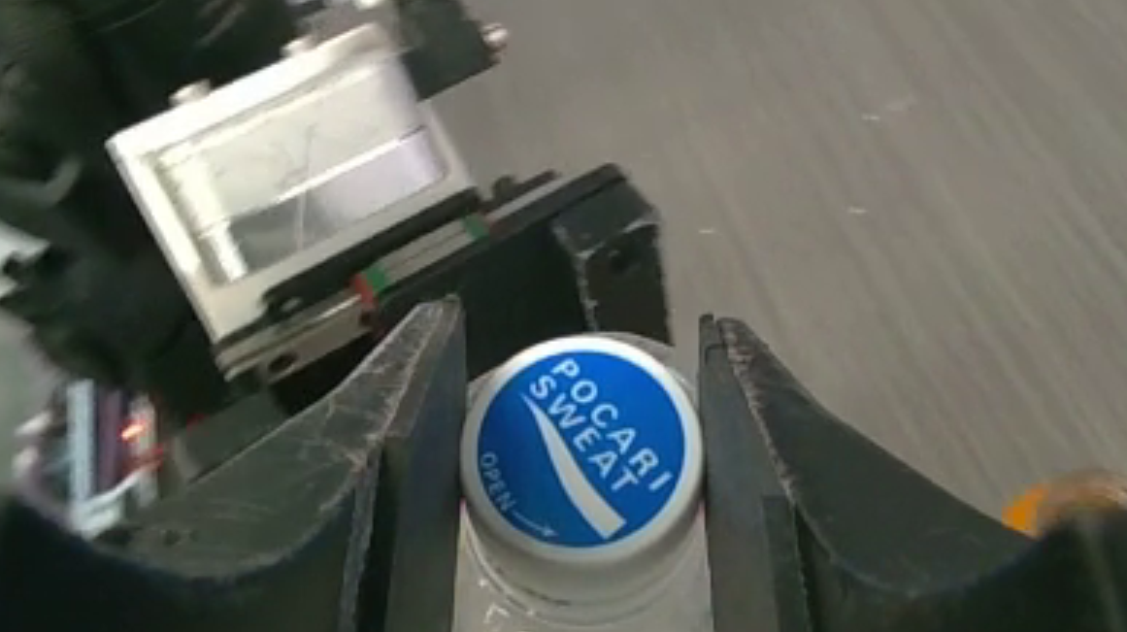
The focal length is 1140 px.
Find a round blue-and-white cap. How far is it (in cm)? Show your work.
Pixel: (583, 435)
Edge pixels: (583, 336), (583, 566)
Apparent size = 566 − 336 = 230 px
Actual size ≈ 2.7 cm
Distance = focal length × actual size / apparent size = 1140 × 2.7 / 230 = 13.4 cm
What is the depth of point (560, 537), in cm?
13.4
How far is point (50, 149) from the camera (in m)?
0.303
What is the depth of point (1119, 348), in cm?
47.3
